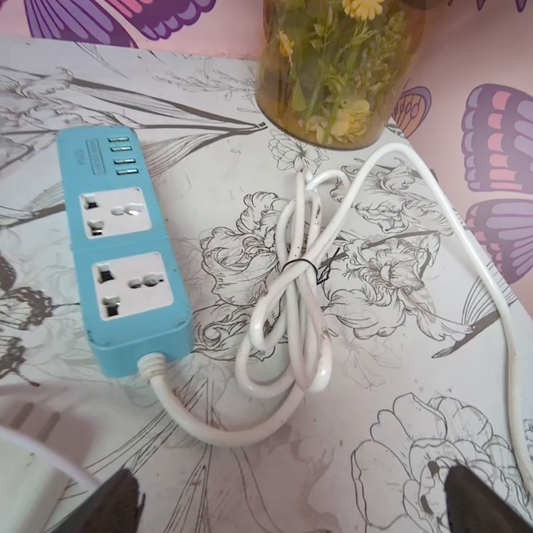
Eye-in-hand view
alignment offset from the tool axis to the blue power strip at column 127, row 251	Left by 9 cm; up by 3 cm
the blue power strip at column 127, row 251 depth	19 cm
